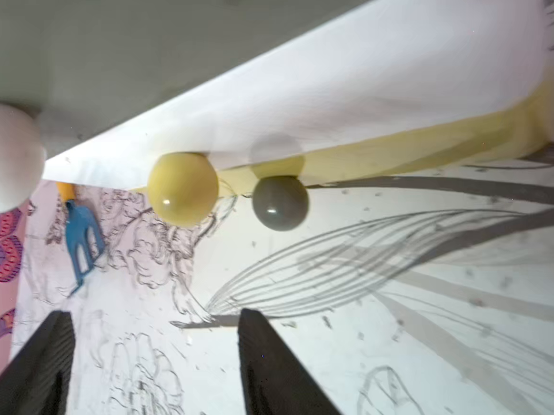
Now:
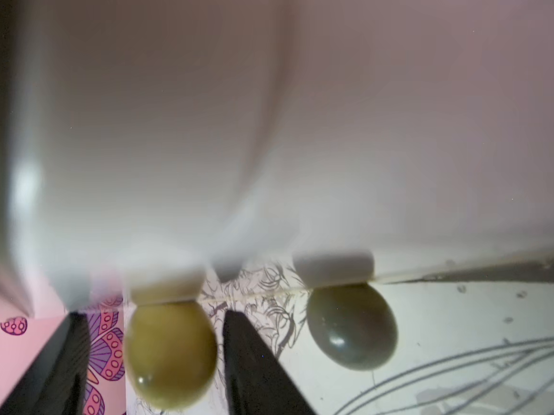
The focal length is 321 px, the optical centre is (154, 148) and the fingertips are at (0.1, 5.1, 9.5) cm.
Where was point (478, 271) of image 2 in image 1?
[357, 181]
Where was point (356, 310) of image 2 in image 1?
[289, 191]
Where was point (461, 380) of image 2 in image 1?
[328, 246]
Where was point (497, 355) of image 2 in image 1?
[353, 229]
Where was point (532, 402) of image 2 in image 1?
[366, 253]
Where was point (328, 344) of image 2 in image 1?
[265, 213]
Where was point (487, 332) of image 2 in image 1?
[352, 216]
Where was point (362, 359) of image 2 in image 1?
[284, 222]
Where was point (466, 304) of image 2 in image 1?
[345, 201]
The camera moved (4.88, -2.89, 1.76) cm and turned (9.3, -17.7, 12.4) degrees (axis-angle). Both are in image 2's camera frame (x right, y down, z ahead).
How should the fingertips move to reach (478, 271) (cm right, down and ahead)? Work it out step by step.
Same point in image 1: (357, 181)
Lens distortion: small
Without the rotation = (357, 181) rotated by (-9.3, 17.7, -12.4) degrees = (554, 181)
Parallax in y = 181 − 271 = -90 px
Pixels from centre = 181 − 148 = 33 px
Depth = (focal length × move down − pixels from centre × move ahead) ÷ parallax = (321 × (-2.89) − 33 × 1.76) ÷ (-90) = (-927.69 − 58.08) ÷ (-90) = -985.77 ÷ (-90) = 11.0 cm
Right of the camera ≈ 11.1 cm
Down from the camera ≈ 4.0 cm
Offset = (right, down, depth) − fingertips = (11.1, 4.0, 11.0) − (0.1, 5.1, 9.5) = (11.0, -1.1, 1.5) cm
Between the fingers? no
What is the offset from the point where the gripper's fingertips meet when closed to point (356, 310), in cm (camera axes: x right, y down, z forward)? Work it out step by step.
Same point in image 1: (289, 191)
Lens distortion: small
Without the rotation = (289, 191) rotated by (-9.3, 17.7, -12.4) degrees = (450, 211)
Parallax in y = 211 − 310 = -99 px
Pixels from centre = 211 − 148 = 63 px
Depth = (focal length × move down − pixels from centre × move ahead) ÷ parallax = (321 × (-2.89) − 63 × 1.76) ÷ (-99) = (-927.69 − 110.88) ÷ (-99) = -1038.57 ÷ (-99) = 10.5 cm
Right of the camera ≈ 6.6 cm
Down from the camera ≈ 5.0 cm
Offset = (right, down, depth) − fingertips = (6.6, 5.0, 10.5) − (0.1, 5.1, 9.5) = (6.5, -0.1, 1.0) cm
Between the fingers? no
